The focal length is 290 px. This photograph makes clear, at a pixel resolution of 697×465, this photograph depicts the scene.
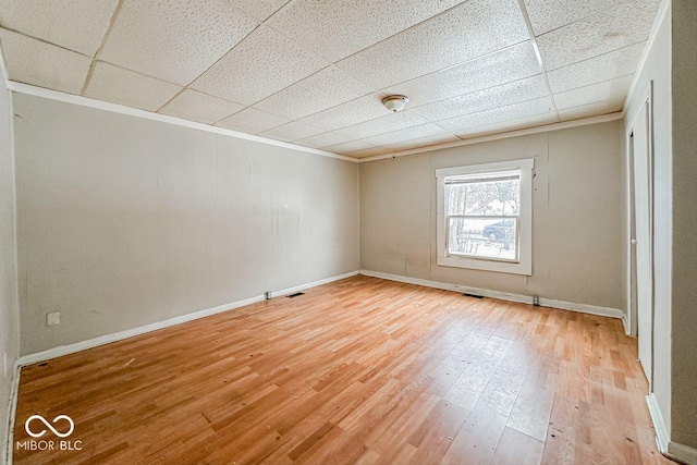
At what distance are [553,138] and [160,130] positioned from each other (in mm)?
4976

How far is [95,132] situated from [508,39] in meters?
3.75

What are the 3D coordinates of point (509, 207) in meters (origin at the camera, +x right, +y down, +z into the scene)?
(2.41, -0.38, 4.31)

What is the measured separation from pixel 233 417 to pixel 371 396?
93 cm

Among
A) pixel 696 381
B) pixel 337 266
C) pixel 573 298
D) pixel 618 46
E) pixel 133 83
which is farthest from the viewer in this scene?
pixel 337 266

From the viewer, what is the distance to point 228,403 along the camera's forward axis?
2.00 metres

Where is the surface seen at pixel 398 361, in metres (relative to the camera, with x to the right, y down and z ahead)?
(0.44, 1.15, 2.57)

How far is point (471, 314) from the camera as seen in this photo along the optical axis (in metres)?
3.71

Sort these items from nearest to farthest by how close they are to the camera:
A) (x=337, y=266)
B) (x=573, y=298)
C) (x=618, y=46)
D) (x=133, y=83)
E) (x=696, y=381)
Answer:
1. (x=696, y=381)
2. (x=618, y=46)
3. (x=133, y=83)
4. (x=573, y=298)
5. (x=337, y=266)

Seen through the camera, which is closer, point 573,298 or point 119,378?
point 119,378

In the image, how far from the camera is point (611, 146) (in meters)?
3.49

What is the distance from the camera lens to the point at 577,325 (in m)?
3.30

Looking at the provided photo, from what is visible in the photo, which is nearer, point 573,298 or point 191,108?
point 191,108

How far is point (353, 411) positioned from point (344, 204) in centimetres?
434

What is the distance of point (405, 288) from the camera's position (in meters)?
5.08

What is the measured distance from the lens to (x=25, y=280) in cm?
254

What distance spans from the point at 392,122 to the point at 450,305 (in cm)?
263

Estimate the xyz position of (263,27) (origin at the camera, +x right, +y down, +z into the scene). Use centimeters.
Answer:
(-53, -128, 180)

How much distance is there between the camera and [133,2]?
5.14ft

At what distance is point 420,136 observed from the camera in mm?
4387

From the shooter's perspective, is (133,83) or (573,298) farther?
(573,298)

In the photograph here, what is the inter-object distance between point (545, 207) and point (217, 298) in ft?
15.3

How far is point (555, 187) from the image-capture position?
3879 mm
